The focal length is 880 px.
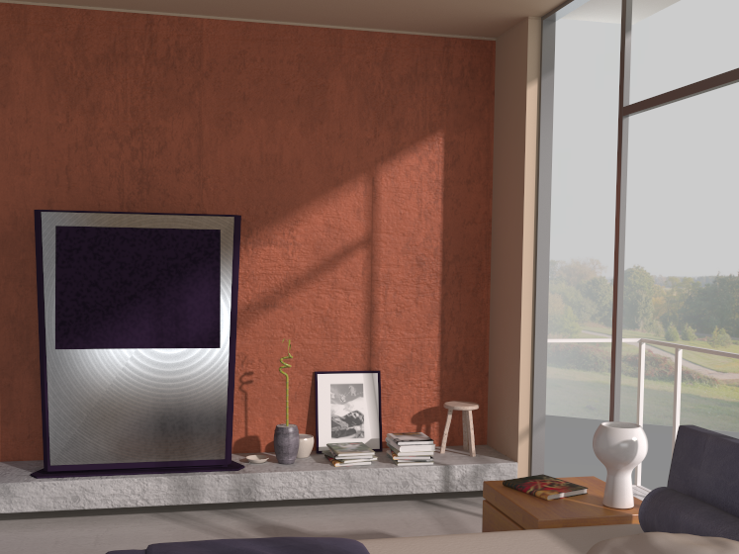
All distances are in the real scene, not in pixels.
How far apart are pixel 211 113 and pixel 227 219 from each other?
31.9 inches

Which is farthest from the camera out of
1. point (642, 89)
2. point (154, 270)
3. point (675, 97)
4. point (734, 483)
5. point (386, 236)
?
point (642, 89)

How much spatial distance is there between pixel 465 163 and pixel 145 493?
3066 mm

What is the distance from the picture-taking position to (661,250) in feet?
70.7

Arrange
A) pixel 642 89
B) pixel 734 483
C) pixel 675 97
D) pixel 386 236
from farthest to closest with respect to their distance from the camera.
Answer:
pixel 642 89, pixel 386 236, pixel 675 97, pixel 734 483

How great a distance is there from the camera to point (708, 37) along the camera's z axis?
69.0ft

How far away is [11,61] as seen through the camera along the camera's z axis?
5538mm

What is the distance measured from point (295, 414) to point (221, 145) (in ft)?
6.12

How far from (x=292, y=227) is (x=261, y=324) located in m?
0.69

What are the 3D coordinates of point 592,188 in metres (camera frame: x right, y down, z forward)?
(5.64, -2.24, 22.30)

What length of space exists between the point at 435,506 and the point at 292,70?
119 inches

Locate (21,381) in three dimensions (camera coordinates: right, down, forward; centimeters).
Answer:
(-222, 66, 558)

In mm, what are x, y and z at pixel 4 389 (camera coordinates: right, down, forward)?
(-2313, 712, 5555)

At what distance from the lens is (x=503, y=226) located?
6.05 metres

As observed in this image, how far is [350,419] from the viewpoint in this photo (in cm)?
598

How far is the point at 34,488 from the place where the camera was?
505 centimetres

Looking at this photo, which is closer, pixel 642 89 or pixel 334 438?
pixel 334 438

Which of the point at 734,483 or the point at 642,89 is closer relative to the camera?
the point at 734,483

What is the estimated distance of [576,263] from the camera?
885 inches

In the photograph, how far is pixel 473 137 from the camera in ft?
20.4

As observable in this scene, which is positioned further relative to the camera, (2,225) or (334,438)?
(334,438)

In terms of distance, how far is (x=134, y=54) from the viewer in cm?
570

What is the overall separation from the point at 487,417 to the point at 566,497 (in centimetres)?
253
